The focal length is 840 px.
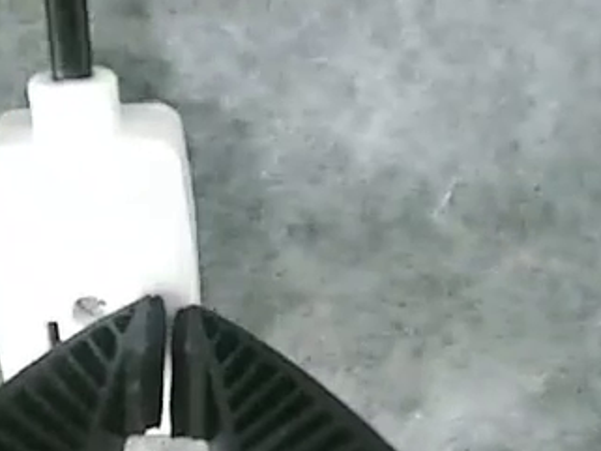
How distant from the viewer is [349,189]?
0.13 metres

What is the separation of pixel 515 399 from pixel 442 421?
13mm

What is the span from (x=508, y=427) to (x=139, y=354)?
0.08 m

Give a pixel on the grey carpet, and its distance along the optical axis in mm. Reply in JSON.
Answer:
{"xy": [513, 23], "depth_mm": 120}

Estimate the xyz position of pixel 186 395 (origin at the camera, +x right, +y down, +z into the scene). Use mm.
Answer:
(-15, 23, 112)

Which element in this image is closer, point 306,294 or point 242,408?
point 242,408

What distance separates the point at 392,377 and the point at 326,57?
0.194ft

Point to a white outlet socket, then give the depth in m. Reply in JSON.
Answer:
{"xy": [85, 219], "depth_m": 0.113}

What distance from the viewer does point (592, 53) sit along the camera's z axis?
0.402ft

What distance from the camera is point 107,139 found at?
11.0 centimetres

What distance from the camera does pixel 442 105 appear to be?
12.5 cm

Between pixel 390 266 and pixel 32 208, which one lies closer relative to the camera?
pixel 32 208

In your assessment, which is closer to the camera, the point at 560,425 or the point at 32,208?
the point at 32,208

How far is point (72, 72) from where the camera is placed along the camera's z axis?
108 millimetres

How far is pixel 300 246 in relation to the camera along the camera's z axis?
13.5 centimetres

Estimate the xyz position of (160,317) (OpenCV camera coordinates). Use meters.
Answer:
(-0.020, 0.013, 0.119)

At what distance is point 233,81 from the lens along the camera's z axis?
12.1cm

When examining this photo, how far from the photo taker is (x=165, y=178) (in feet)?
0.37

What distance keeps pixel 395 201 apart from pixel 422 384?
0.04 meters
